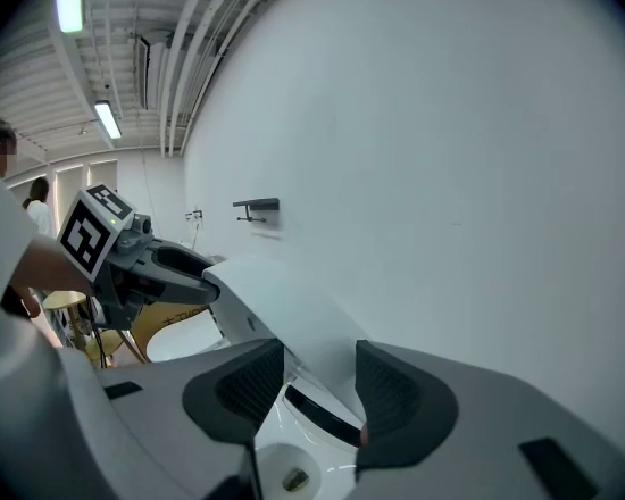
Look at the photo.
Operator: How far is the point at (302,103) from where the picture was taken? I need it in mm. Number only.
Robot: 519
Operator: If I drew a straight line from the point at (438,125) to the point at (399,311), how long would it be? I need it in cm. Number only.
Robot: 44.8
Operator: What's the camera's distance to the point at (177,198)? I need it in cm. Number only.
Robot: 342.2
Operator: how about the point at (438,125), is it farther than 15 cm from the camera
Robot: yes
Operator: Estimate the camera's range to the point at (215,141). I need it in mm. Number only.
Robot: 1285
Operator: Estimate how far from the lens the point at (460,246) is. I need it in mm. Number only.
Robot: 280
